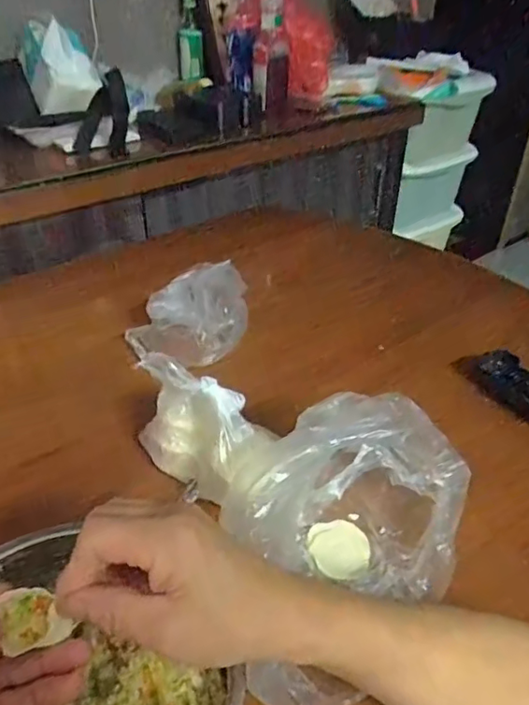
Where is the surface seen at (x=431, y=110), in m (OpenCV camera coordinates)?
(0.423, -0.612, 1.428)

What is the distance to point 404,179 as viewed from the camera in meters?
1.55

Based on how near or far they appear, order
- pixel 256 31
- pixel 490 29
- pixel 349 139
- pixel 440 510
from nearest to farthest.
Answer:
pixel 440 510, pixel 256 31, pixel 349 139, pixel 490 29

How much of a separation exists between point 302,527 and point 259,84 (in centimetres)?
101.5

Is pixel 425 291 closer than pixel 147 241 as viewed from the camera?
Yes

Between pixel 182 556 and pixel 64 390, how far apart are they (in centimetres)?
81.4

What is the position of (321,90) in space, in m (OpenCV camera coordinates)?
(0.126, -0.584, 1.254)

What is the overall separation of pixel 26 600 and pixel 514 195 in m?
2.75

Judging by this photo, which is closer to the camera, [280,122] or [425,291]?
[425,291]

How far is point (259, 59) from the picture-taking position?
1.17 metres

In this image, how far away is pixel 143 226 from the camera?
1028 mm

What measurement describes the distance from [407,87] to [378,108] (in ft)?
0.35

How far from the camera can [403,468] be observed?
1.486 feet

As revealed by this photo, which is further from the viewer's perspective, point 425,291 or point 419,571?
point 425,291

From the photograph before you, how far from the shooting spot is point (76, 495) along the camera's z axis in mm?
1015

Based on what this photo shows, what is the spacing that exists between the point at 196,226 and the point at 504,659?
912 mm

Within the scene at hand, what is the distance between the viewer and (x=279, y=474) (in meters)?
0.38

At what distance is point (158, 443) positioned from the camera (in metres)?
0.50

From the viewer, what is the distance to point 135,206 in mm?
1007

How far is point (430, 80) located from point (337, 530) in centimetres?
130.8

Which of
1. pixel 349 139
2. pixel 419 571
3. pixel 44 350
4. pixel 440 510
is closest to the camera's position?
pixel 419 571

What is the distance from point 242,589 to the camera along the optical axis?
11.18 inches

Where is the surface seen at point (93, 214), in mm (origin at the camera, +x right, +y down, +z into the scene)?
(-296, -239, 977)
